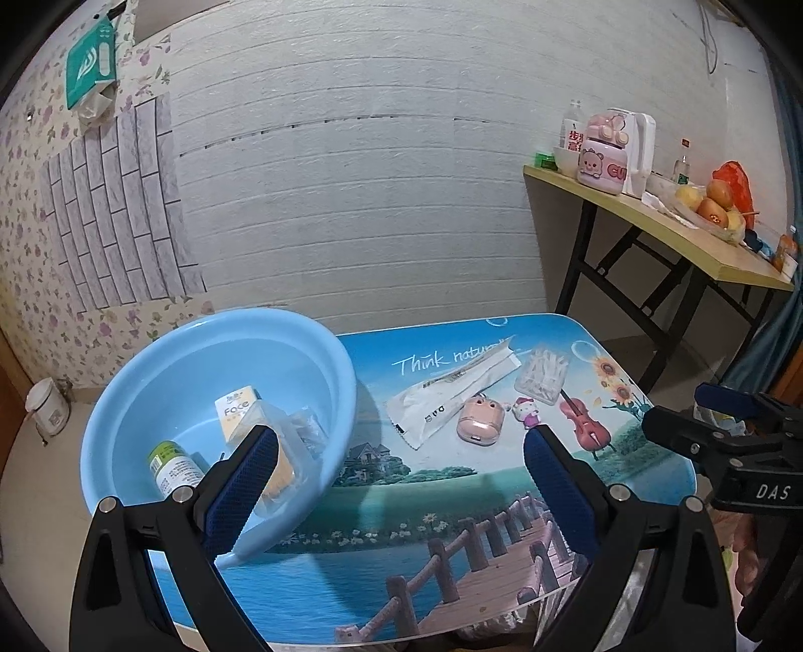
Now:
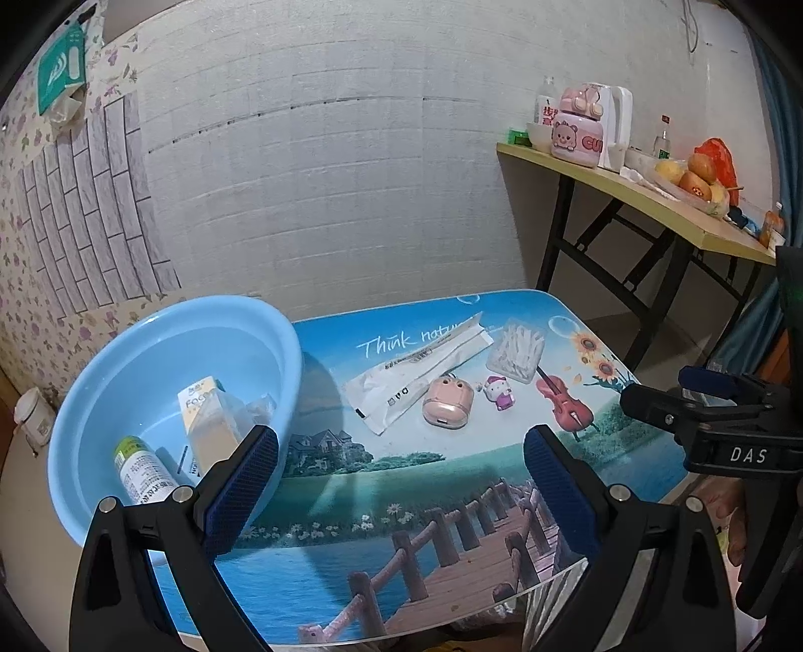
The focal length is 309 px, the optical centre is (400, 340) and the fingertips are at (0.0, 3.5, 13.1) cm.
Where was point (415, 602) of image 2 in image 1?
[447, 604]
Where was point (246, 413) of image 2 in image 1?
[289, 423]
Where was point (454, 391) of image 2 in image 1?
[487, 410]
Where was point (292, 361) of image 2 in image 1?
[344, 379]
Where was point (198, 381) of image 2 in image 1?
[237, 390]
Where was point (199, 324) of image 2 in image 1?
[239, 335]
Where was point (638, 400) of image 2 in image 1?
[663, 427]
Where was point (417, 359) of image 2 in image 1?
[452, 379]
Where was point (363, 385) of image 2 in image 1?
[403, 402]
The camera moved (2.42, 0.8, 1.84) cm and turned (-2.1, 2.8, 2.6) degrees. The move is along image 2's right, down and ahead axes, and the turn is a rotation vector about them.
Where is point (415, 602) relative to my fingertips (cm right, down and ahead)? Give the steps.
Same point in image 1: (447, 604)
Lens distortion: too large to triangulate
Depth by eye: about 14.9 cm
Right of the camera: about 0.9 cm
Down from the camera: about 17.4 cm
From the fingertips = (right, down, depth) - fingertips = (0.9, 17.4, 14.9) - (0.0, 3.5, 13.1) = (0.9, 13.9, 1.8) cm
Would closing now pinch that exact spot? no
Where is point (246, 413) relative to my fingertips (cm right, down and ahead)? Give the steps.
Same point in image 1: (289, 423)
Lens distortion: too large to triangulate
Depth by eye: about 23.2 cm
Right of the camera: about -13.0 cm
Down from the camera: about 6.2 cm
From the fingertips = (right, down, depth) - fingertips = (-13.0, 6.2, 23.2) - (0.0, 3.5, 13.1) = (-13.0, 2.7, 10.1) cm
Would closing now pinch that exact spot? no
